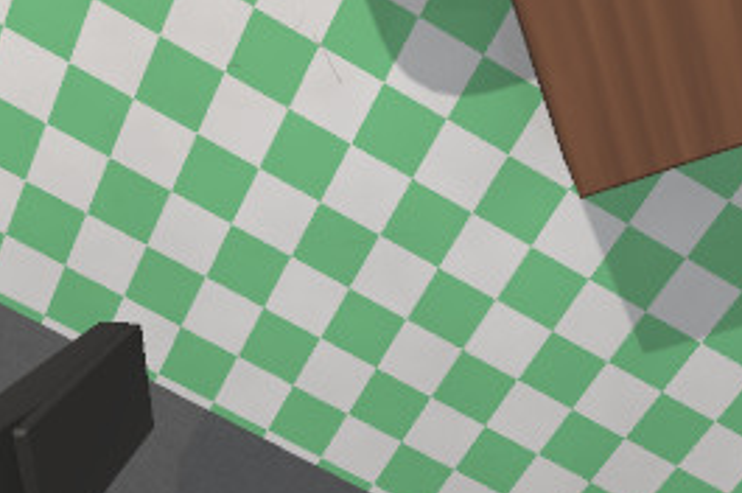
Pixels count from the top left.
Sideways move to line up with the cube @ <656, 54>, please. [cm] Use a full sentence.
Measured sideways from the fingers, the position of the cube @ <656, 54> is 4.4 cm right.

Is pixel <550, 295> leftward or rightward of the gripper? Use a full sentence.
Aligning the TCP with pixel <550, 295> requires a shift to the right.

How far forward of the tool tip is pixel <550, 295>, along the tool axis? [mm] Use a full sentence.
The fingertips would draw level with pixel <550, 295> after a forward move of 123 mm.

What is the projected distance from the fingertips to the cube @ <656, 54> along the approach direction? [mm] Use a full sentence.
The along-axis distance from the fingertips to the cube @ <656, 54> works out to 67 mm.

